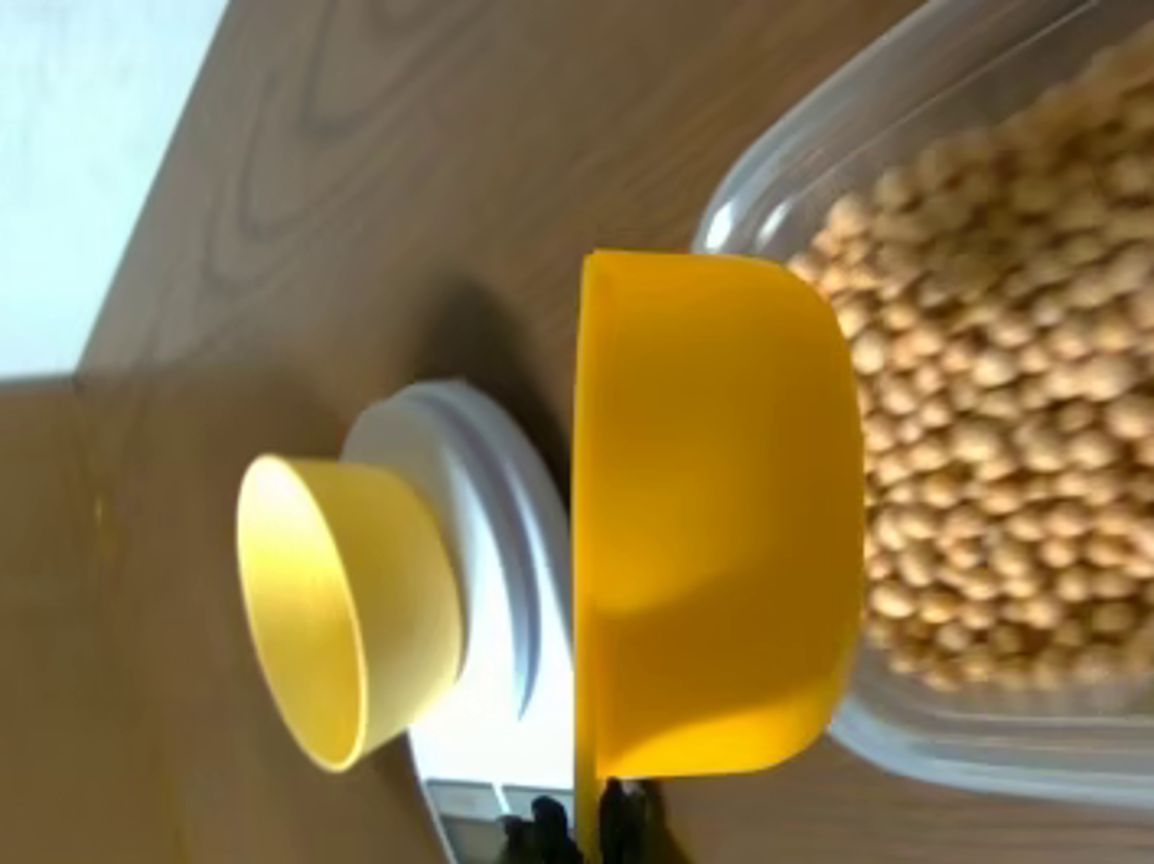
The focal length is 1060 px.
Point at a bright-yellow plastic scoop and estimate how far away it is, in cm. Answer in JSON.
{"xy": [718, 529], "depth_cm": 10.6}
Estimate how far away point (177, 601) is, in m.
0.91
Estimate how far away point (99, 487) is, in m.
1.09
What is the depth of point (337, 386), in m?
0.54
